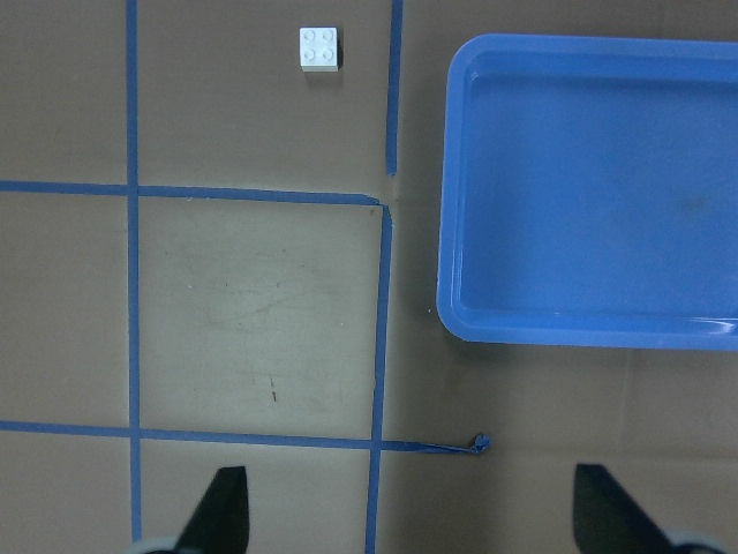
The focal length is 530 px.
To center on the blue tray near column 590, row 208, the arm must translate right.
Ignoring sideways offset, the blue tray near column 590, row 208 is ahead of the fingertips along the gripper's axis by 35 cm.
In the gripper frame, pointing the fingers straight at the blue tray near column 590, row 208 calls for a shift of 19 cm right and 8 cm up.
